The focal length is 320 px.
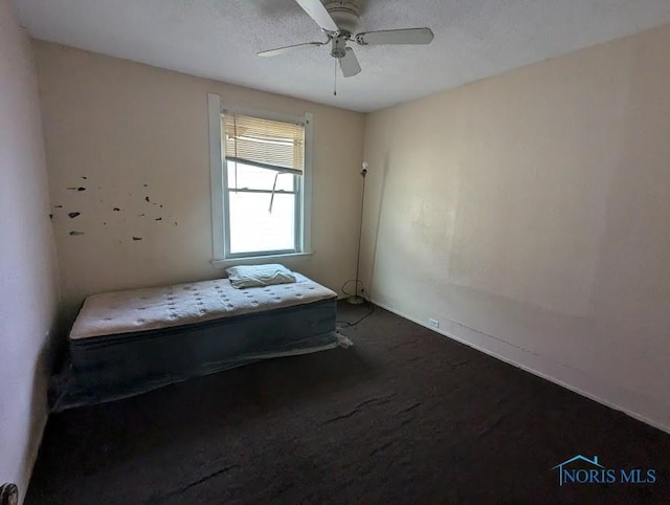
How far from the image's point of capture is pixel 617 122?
206 cm

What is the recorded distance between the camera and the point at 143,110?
108 inches

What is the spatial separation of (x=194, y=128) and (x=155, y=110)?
13.0 inches

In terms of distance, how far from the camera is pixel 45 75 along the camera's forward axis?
236cm

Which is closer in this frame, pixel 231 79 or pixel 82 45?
pixel 82 45

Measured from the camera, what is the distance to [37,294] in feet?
6.37

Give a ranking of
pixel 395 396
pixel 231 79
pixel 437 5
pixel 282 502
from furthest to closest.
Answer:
pixel 231 79 > pixel 395 396 > pixel 437 5 > pixel 282 502

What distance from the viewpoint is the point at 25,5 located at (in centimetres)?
185

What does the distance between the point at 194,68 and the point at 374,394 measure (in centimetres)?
302

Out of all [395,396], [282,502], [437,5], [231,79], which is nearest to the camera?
[282,502]

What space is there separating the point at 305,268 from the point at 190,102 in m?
2.10

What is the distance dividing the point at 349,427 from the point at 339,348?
3.34ft

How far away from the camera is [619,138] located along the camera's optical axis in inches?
81.0

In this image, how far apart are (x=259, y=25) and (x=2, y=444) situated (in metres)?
2.44

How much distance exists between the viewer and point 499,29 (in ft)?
6.43

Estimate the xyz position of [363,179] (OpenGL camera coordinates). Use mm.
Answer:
(376, 949, -4160)

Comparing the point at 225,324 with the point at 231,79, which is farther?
the point at 231,79

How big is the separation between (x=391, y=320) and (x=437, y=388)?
4.29 ft

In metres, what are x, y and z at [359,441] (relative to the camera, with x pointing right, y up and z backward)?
(0.14, -1.10, -1.85)

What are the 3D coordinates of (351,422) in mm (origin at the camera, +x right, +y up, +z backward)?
(102, -1069, -2004)

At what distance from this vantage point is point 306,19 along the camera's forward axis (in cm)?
191

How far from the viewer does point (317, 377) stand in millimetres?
2486

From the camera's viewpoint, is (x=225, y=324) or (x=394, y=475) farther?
(x=225, y=324)
